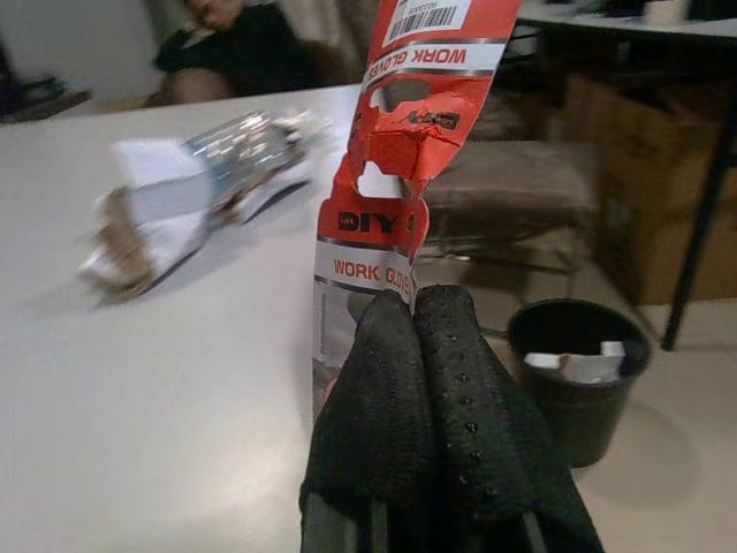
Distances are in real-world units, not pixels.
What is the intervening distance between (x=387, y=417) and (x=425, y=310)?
3.0 centimetres

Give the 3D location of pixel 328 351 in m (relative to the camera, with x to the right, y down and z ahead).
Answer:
(-0.013, 0.020, 0.128)

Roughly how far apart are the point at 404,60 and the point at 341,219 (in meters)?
0.040

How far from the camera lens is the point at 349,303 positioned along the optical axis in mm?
119

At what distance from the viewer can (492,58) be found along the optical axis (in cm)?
9.7

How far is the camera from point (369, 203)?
112mm

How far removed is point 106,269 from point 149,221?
0.037 m

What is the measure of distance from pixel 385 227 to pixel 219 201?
0.756 feet

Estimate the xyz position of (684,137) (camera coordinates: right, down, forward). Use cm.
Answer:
(63.2, -28.6, 95.6)

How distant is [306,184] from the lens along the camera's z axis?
0.382 metres

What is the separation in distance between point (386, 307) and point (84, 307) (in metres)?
0.240

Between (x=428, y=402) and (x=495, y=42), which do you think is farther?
(x=495, y=42)

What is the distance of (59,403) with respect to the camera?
202 millimetres

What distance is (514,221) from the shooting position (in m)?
0.978

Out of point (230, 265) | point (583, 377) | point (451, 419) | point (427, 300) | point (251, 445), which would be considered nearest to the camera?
point (451, 419)

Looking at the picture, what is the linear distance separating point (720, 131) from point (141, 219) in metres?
0.969

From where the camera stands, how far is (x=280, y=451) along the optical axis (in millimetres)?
173

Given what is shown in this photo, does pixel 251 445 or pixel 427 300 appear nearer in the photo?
pixel 427 300

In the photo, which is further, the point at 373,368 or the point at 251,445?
the point at 251,445

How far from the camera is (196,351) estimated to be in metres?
0.222

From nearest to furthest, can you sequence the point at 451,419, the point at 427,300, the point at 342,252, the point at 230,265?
the point at 451,419 → the point at 427,300 → the point at 342,252 → the point at 230,265

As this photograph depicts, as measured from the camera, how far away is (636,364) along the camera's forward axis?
81.2cm

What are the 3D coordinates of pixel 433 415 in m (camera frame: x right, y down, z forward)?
(0.008, 0.018, 0.063)
